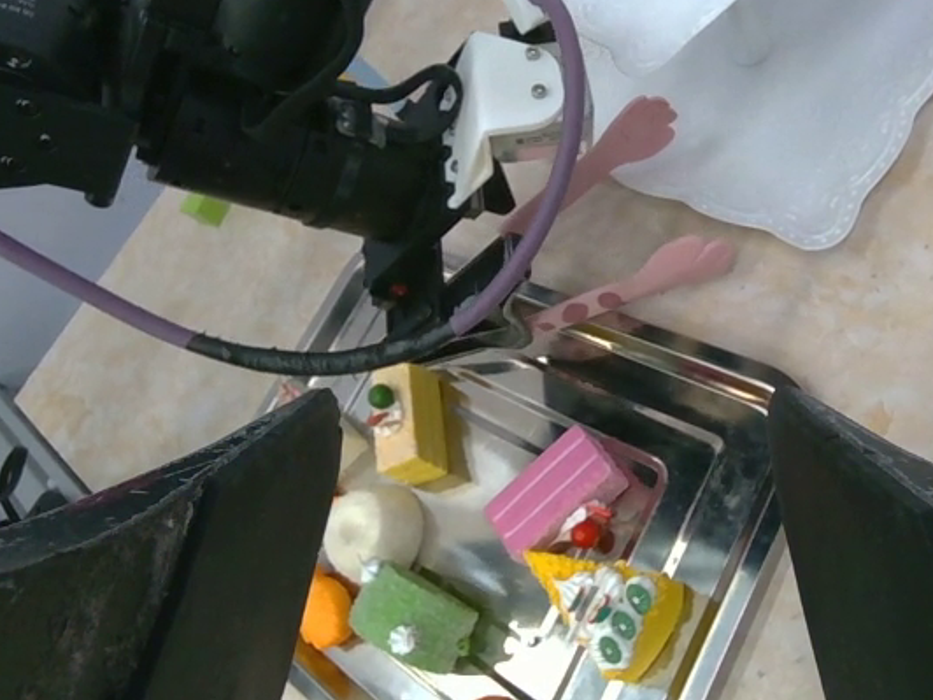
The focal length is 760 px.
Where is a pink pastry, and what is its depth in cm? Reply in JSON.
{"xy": [576, 476], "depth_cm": 36.9}
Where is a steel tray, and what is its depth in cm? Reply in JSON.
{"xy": [669, 393], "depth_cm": 39.6}
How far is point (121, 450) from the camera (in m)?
0.580
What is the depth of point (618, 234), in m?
0.460
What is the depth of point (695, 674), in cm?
32.6
